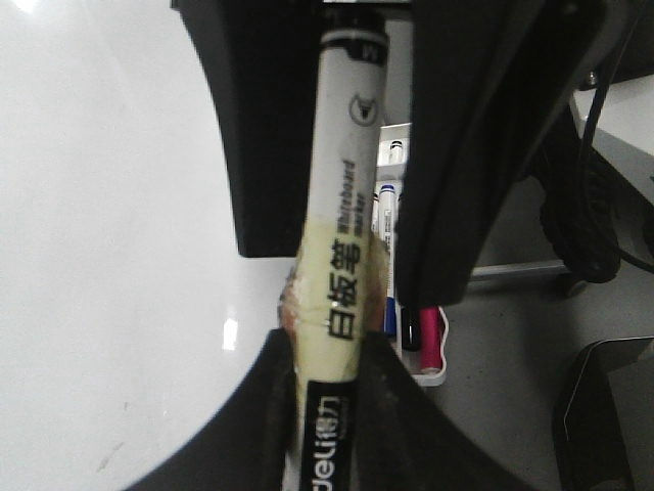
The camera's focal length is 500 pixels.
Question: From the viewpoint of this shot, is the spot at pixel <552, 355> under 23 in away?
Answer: No.

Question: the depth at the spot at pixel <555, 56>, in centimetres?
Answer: About 8.7 cm.

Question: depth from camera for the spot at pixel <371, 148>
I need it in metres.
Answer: About 0.100 m.

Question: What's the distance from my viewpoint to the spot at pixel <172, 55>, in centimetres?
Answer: About 29.1 cm.

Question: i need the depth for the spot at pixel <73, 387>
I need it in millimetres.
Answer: About 197 mm.

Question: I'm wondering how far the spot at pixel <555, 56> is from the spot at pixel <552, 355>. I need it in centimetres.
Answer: About 107.6 cm.

